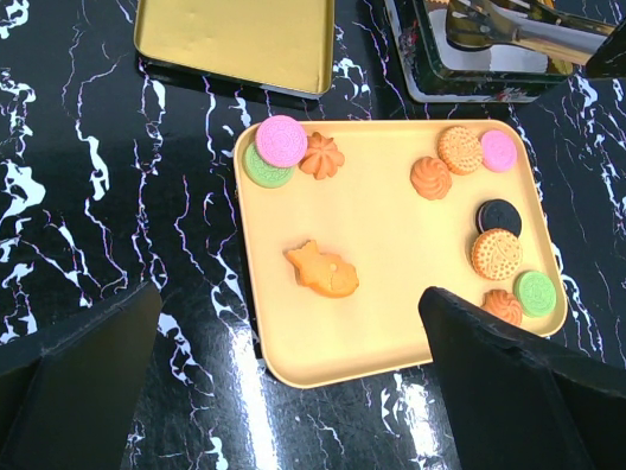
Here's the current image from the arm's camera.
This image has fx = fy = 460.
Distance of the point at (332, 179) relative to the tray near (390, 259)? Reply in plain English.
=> About 8.8 centimeters, straight-line.
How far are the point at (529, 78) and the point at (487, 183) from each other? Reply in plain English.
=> Roughly 10.9 centimeters in a straight line.
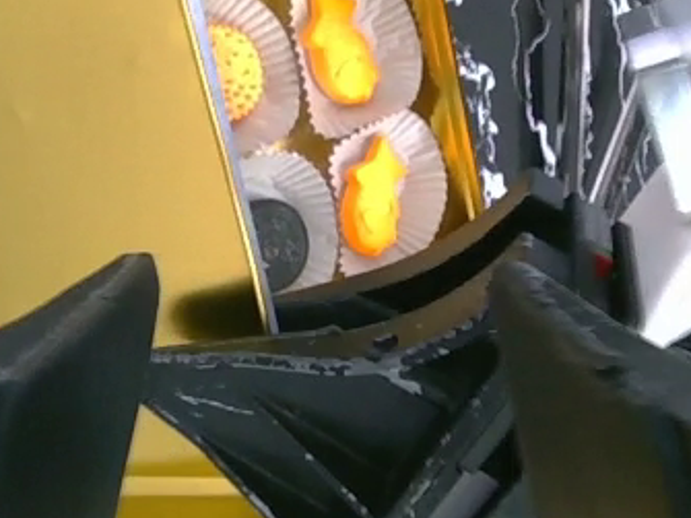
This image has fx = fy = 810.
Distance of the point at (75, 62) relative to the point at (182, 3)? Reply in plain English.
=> About 3.4 centimeters, straight-line.
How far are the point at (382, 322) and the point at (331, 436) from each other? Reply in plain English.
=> Roughly 3.1 centimeters in a straight line.
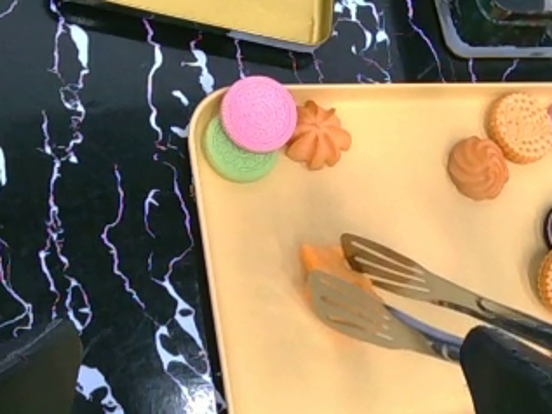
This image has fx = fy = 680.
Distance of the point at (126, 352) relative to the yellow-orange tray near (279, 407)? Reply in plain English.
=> About 8.7 centimeters, straight-line.
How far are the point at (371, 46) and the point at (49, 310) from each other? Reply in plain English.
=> Roughly 26.4 centimeters in a straight line.
